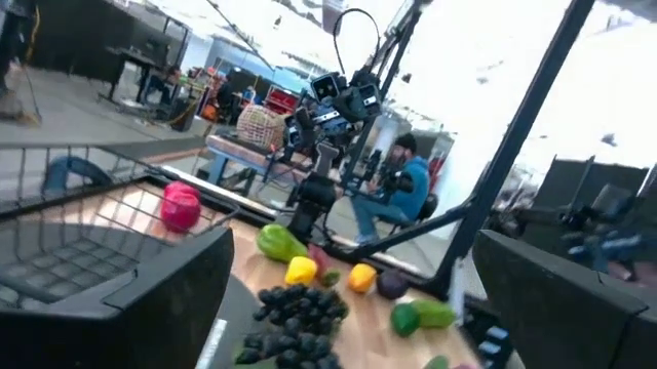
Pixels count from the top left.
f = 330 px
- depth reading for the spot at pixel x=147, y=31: 4.34 m
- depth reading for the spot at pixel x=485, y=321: 0.80 m
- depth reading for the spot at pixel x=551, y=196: 2.41 m
